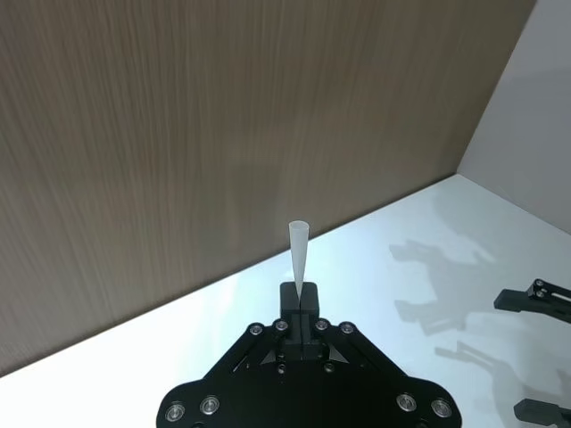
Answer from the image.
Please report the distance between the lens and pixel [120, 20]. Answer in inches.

8.7

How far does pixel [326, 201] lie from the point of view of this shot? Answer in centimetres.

49.1

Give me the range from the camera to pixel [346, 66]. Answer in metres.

0.363

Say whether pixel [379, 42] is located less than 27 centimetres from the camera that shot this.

No

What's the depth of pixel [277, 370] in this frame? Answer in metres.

0.133

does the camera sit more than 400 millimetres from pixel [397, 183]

Yes

